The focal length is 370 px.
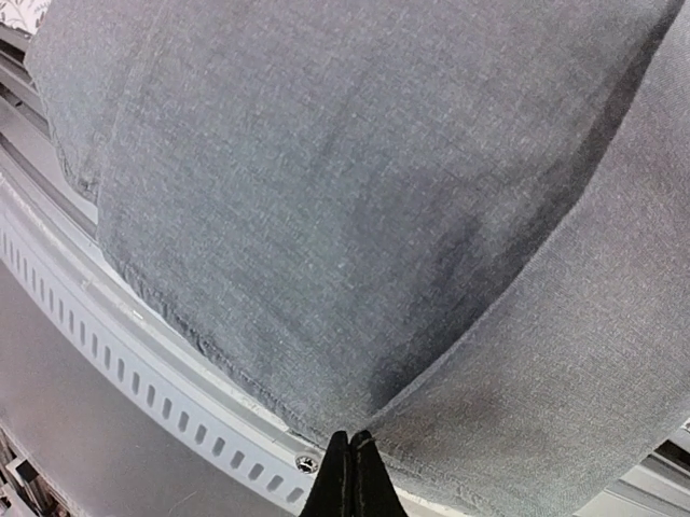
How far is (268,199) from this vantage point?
4.24 inches

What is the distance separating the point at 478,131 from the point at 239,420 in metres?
0.144

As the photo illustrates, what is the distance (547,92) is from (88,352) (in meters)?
0.239

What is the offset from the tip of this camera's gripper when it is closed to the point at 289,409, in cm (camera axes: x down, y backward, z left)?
(0.2, -2.9, 2.2)

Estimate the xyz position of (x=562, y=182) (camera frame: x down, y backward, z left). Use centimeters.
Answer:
(-2.0, -8.5, -5.7)

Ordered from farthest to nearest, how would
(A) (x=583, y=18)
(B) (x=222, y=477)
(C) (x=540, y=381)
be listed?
(B) (x=222, y=477), (C) (x=540, y=381), (A) (x=583, y=18)

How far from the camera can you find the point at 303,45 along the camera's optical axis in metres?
0.092

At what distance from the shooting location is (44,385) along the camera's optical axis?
0.686ft

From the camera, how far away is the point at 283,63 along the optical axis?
0.311ft

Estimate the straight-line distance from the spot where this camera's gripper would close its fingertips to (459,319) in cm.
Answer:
4.7

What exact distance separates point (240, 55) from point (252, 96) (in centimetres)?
1.4

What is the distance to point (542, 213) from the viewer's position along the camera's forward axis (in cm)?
8.8

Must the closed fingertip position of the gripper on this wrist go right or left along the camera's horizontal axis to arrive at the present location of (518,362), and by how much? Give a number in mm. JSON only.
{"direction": "right", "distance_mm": 48}

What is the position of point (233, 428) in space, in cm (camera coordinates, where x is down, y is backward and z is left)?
(7.7, -14.8, 5.1)

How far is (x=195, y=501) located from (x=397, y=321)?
0.625 feet

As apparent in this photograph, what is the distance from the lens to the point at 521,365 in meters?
0.095

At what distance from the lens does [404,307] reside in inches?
4.13

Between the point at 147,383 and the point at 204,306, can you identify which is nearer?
the point at 204,306

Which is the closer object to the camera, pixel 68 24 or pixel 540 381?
pixel 540 381

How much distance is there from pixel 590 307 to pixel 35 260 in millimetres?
267

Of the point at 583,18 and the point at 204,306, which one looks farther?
the point at 204,306

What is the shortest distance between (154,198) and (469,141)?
10.4 cm

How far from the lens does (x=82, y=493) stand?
268 millimetres

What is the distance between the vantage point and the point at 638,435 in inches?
3.48

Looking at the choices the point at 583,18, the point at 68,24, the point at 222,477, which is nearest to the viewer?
the point at 583,18

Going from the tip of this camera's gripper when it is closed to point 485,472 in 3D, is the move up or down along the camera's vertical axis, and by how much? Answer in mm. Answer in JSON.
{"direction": "down", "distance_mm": 23}

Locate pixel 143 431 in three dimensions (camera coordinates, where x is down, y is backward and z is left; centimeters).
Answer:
(10.1, -17.4, 11.7)
